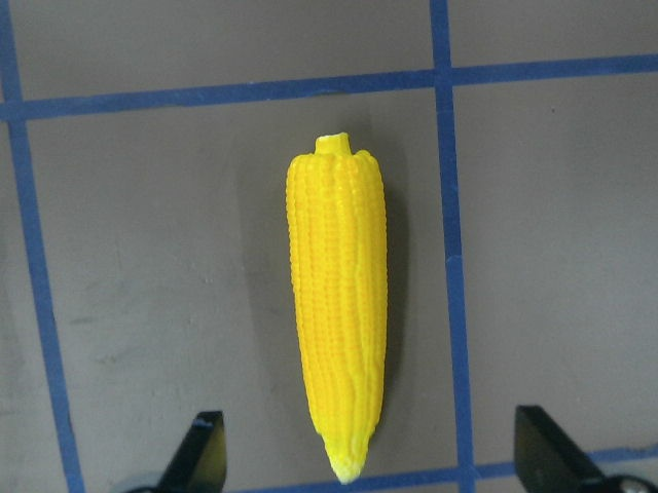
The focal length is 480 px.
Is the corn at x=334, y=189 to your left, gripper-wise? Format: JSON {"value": true}
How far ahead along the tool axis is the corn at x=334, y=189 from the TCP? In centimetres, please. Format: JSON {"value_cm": 7.3}
